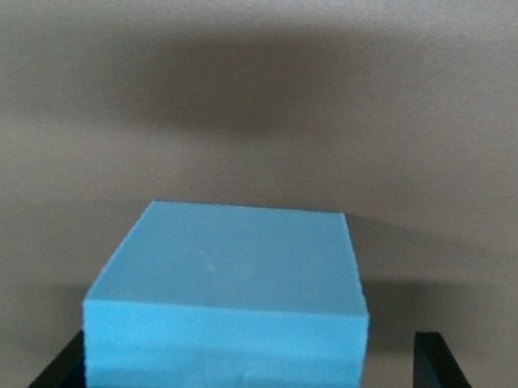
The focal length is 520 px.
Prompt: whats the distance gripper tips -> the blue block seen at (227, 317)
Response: 0.06m in a straight line.

